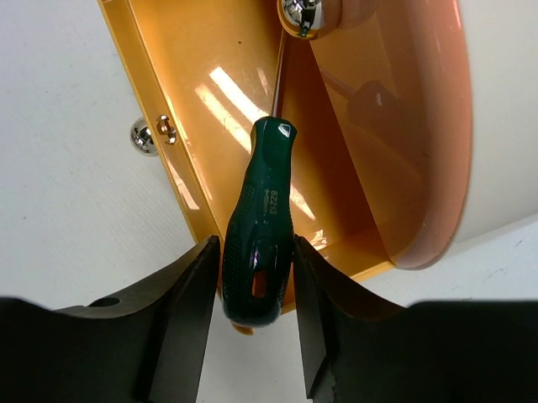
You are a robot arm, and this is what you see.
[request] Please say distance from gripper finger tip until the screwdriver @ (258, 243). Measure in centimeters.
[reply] 0.7
